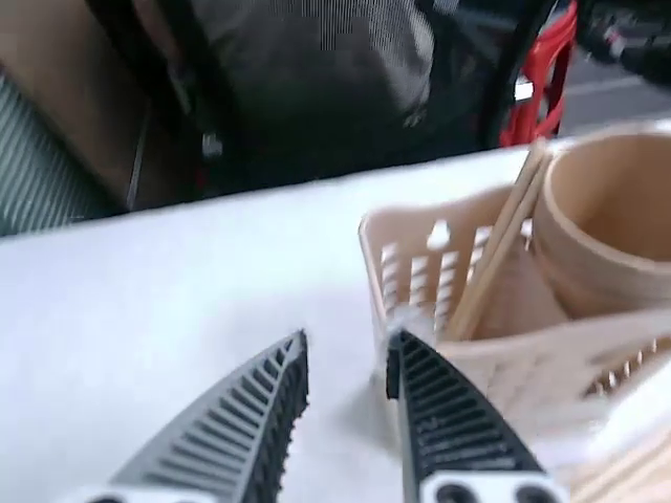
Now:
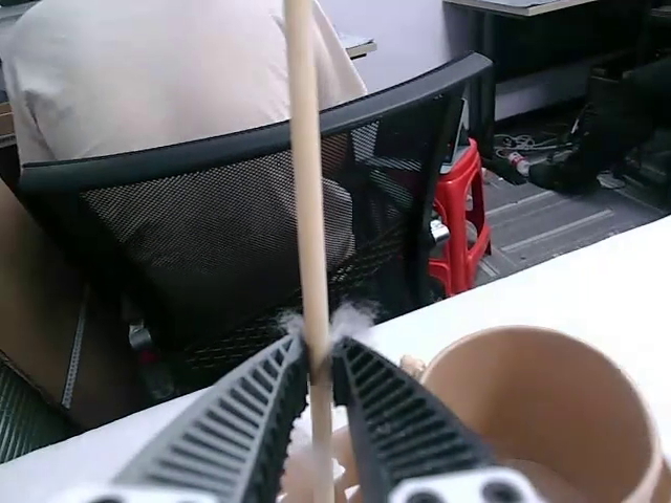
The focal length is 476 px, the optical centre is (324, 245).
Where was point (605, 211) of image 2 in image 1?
out of view
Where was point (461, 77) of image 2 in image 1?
out of view
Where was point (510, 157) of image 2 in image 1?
[605, 34]
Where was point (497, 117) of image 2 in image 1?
out of view
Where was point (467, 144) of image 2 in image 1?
[565, 8]
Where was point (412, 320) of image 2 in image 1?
[489, 164]
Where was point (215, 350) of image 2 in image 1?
[278, 173]
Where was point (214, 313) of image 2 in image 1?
[283, 136]
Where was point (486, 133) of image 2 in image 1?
[586, 2]
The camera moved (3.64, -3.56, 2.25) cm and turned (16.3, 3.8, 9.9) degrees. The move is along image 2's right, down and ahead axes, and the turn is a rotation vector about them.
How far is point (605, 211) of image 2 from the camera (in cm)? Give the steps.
Match in image 1: out of view, so can't triangulate
Depth by eye ~ 122.9 cm
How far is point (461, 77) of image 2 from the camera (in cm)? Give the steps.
Match in image 1: out of view, so can't triangulate
Depth by eye ~ 46.7 cm
